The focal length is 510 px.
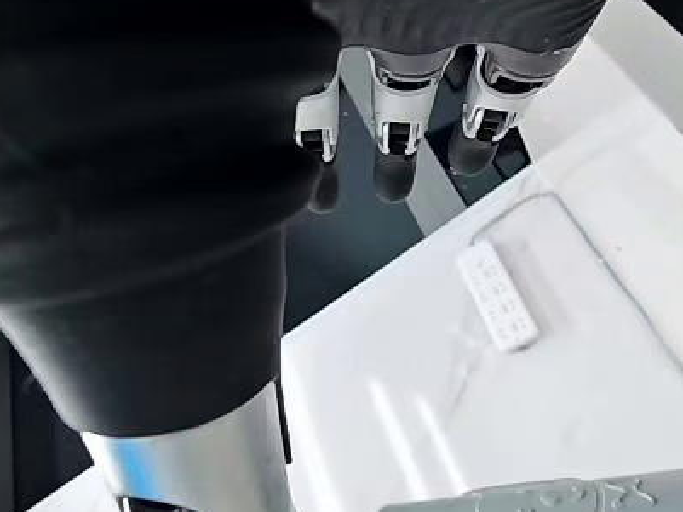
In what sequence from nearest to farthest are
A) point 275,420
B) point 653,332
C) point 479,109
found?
point 275,420 → point 479,109 → point 653,332

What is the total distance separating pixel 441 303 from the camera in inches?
38.43

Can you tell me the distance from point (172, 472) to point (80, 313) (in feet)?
0.08

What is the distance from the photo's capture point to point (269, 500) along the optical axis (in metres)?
0.07

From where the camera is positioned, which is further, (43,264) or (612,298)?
(612,298)

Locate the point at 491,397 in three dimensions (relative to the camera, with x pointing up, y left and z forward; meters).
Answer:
(-0.236, -0.250, 0.843)

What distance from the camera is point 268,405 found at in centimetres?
6.9

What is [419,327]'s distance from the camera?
0.97m

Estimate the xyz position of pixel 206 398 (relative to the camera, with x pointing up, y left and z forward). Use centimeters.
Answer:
(-1.7, 1.6, 5.8)

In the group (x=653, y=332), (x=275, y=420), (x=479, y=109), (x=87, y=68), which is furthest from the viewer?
(x=653, y=332)

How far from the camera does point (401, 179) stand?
0.615ft

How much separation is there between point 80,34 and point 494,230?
39.47 inches

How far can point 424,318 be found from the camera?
3.212 ft

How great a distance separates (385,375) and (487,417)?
20.9 cm

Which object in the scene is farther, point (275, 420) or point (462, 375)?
point (462, 375)

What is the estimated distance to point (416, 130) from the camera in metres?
0.15

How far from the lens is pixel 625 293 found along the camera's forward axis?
811 millimetres

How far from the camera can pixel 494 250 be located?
97.2 cm

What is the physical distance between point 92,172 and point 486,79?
11.1cm

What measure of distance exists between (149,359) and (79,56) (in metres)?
0.03

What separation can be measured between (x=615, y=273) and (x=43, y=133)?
2.981ft

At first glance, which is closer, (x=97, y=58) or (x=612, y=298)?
(x=97, y=58)

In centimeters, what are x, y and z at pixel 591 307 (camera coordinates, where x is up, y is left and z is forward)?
(-8.3, -39.6, 83.0)
